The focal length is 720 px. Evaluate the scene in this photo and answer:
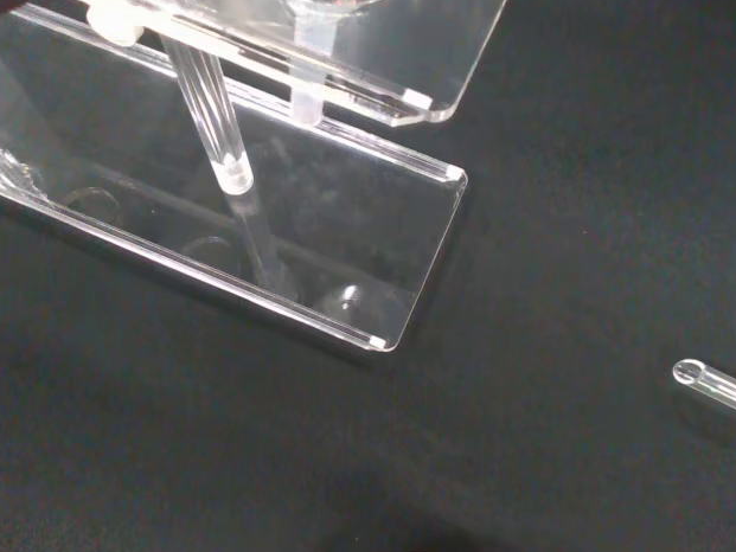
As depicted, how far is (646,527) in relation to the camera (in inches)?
11.59

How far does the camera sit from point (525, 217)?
340mm

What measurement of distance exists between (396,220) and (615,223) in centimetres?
10.2

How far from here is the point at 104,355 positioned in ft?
1.038

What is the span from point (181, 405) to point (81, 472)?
47mm

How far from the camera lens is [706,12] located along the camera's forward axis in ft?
1.250

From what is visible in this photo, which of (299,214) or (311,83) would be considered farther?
(299,214)

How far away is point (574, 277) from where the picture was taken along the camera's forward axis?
12.98 inches

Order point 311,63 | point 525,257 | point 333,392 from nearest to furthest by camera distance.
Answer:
1. point 311,63
2. point 333,392
3. point 525,257

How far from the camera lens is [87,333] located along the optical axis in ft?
1.049

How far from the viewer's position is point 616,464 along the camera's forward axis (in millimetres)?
302

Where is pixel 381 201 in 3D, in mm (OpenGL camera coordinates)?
(6, 35, -341)

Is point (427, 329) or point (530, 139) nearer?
point (427, 329)

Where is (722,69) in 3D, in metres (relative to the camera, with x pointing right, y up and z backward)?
(0.179, 0.105, -0.369)

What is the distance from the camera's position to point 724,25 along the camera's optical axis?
37.8 centimetres

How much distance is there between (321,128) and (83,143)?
0.114 meters

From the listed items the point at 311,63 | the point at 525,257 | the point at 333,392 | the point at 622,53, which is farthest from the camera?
the point at 622,53

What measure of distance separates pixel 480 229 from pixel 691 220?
9.8 centimetres

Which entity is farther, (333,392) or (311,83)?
(333,392)

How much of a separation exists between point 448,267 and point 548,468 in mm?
97

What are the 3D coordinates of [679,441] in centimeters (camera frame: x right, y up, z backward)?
(13.1, -6.9, -30.6)

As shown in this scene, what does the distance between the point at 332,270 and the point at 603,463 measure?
0.142m

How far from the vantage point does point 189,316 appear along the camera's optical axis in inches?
12.69
